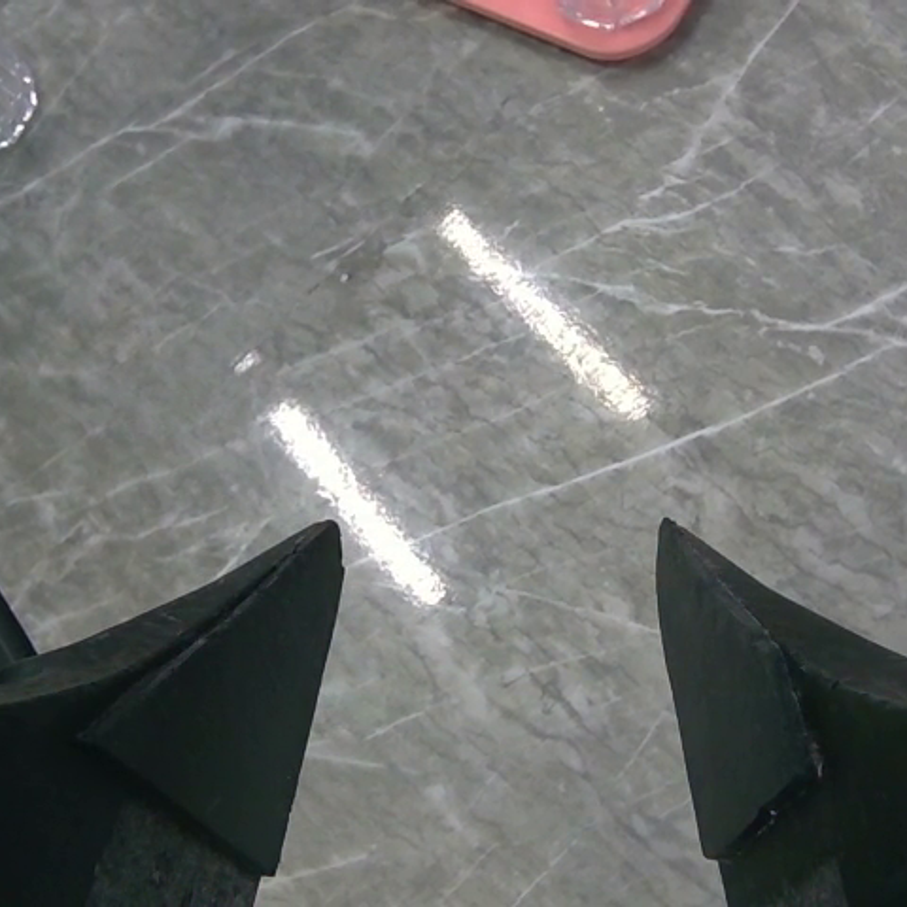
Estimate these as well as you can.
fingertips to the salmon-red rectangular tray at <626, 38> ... 30 cm
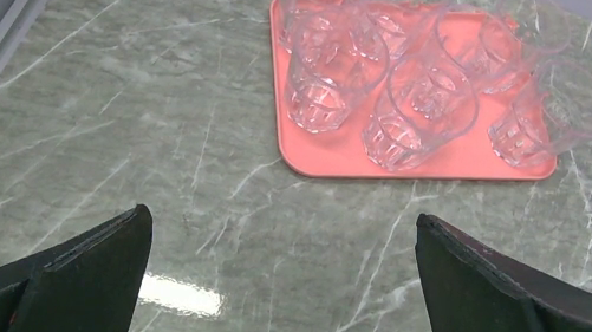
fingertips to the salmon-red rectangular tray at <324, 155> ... 30 cm
